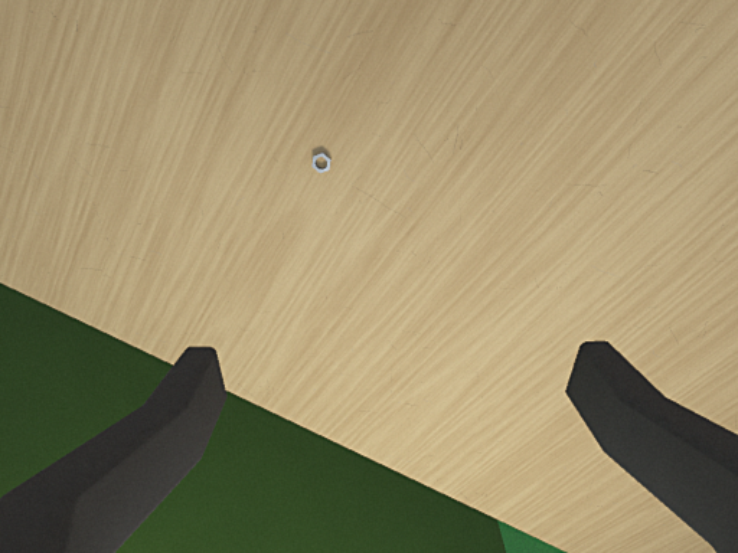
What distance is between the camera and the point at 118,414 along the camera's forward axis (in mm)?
572

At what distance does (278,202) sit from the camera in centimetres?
30.6

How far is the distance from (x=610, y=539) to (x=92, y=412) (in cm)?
73.0

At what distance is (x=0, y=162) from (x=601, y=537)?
75.9 cm

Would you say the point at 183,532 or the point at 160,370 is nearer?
the point at 183,532

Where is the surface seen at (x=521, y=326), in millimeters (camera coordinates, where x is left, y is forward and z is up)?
(-140, 356, -46)

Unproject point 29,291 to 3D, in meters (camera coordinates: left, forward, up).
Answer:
(0.305, 0.348, -0.014)

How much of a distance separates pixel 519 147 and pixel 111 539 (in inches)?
11.82

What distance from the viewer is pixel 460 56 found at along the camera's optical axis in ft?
0.844

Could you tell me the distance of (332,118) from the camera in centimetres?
27.6

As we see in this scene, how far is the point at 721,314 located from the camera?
1.137 ft

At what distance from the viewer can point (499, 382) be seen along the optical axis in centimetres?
38.8

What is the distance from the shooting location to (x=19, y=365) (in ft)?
1.782

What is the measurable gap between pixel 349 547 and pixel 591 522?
36.4cm

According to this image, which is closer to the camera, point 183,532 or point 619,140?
point 619,140

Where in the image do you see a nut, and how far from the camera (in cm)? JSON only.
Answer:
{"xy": [322, 169], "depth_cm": 28.7}

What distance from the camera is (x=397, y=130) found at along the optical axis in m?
0.279

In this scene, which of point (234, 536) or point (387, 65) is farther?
point (234, 536)
